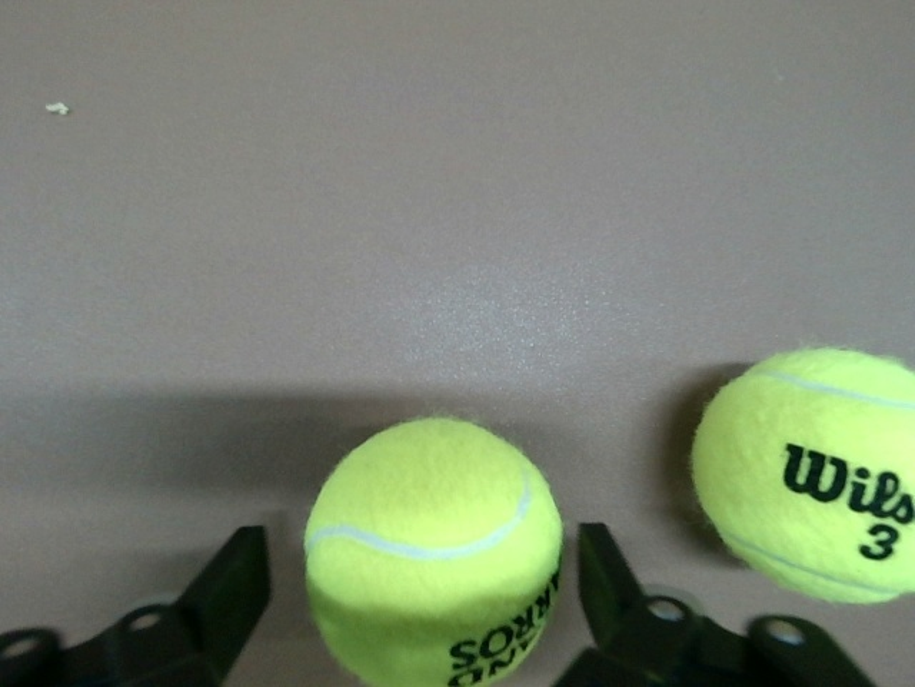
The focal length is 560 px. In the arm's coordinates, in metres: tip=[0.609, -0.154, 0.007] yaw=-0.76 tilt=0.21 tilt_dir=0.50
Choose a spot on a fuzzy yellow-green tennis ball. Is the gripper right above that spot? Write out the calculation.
Fuzzy yellow-green tennis ball: at (433, 533)
Spot straight below the gripper: (424, 547)
Gap right in the image ≈ 0.002 m
Gap up in the image ≈ 0.016 m
Image right, in the arm's axes = (cos(yaw), sin(yaw)) = (cos(-0.76), sin(-0.76)) = (0.725, -0.689)
Image up, in the arm's axes = (-sin(yaw), cos(yaw)) = (0.689, 0.725)
Move = gap right × image right + gap up × image up = 0.002 × (0.725, -0.689) + 0.016 × (0.689, 0.725) = (0.012, 0.010) m
Goal = tip + move = (0.609, -0.154) + (0.012, 0.010) = (0.621, -0.144) m
Length of the move = √(0.012² + 0.010²) = 0.016 m
Lined up (within 0.02 m)? 0.016 < 0.02, so yes
